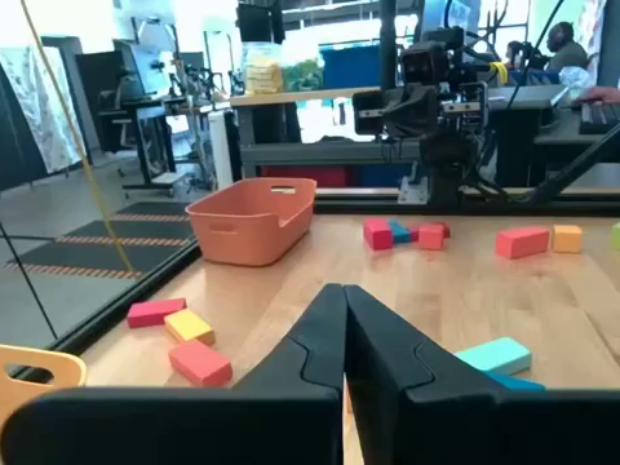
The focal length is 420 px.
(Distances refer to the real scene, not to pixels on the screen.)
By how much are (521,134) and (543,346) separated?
764mm

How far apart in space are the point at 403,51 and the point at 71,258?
293.3 cm

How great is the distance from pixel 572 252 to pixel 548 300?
146mm

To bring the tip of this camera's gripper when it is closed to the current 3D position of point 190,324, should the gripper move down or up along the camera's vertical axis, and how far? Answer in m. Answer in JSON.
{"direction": "down", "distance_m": 0.074}

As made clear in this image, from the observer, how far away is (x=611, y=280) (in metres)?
0.470

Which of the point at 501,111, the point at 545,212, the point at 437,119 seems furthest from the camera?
the point at 501,111

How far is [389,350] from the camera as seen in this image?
0.232ft

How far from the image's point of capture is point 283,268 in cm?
57.0

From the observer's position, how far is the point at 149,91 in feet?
13.321

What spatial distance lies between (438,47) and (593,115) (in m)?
0.770

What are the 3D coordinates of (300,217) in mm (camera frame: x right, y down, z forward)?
(-15, -22, 637)

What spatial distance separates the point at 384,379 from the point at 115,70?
15.929 ft

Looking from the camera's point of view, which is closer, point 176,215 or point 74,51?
point 176,215

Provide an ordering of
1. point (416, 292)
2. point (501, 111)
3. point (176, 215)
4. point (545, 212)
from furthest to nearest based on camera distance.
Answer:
point (176, 215) > point (501, 111) > point (545, 212) > point (416, 292)

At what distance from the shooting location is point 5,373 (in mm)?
295

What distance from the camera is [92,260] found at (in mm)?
2809

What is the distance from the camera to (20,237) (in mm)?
3380

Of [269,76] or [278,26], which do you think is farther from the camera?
[278,26]

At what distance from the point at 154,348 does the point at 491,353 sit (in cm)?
31.6

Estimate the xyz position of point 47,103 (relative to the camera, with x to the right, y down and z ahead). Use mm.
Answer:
(-3134, -1531, 4926)

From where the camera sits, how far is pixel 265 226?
565 mm

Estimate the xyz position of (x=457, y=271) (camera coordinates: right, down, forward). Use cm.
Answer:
(18.4, 4.9, 52.2)

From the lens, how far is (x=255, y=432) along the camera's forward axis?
0.035 m

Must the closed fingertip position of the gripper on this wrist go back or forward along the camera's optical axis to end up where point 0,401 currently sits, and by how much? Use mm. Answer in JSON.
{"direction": "forward", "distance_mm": 188}

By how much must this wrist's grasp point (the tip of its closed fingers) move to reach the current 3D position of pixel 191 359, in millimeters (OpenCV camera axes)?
(-114, 93, 260)

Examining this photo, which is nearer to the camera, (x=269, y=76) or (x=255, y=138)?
(x=269, y=76)

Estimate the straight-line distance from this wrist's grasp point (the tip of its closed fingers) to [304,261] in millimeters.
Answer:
479
